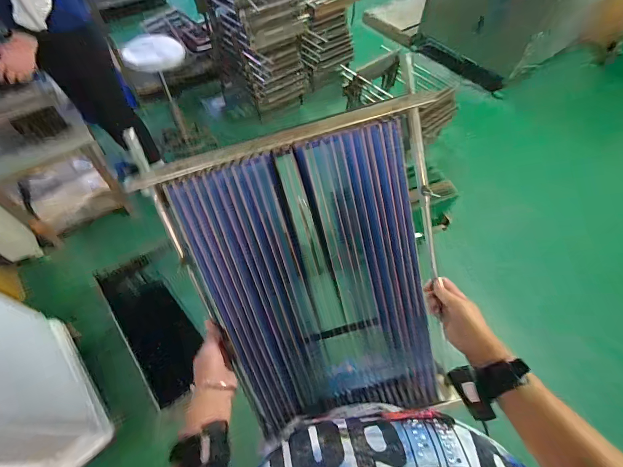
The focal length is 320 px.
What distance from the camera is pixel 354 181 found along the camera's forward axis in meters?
0.438

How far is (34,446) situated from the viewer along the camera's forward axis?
98.8 centimetres

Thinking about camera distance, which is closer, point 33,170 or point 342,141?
point 342,141

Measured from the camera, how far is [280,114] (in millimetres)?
2135

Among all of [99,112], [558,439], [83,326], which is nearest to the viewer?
[558,439]

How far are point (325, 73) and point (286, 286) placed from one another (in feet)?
6.883

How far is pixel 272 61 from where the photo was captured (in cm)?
184.7

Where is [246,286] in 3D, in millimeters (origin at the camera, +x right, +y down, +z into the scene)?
(-97, 79, 470)

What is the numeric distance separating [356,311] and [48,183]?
1.701 m

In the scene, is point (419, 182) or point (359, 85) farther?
point (359, 85)

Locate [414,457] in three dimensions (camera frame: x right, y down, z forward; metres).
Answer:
(0.084, 0.184, 0.259)

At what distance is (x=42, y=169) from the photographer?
1473 mm

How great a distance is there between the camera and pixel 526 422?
16.27 inches

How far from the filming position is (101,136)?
64.78 inches

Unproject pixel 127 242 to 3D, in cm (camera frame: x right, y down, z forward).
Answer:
(-94.6, 4.9, 162.5)

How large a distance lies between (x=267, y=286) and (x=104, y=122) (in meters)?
1.686

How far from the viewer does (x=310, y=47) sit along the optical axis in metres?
2.040

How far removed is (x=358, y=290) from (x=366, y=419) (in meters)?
0.212

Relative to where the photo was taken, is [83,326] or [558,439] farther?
[83,326]

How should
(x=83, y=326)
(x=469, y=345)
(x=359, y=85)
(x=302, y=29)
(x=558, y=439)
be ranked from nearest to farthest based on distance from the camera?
1. (x=558, y=439)
2. (x=469, y=345)
3. (x=83, y=326)
4. (x=302, y=29)
5. (x=359, y=85)

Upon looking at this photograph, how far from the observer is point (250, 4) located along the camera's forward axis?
5.260 ft

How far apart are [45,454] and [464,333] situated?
52.04 inches

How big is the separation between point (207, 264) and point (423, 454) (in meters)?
0.336
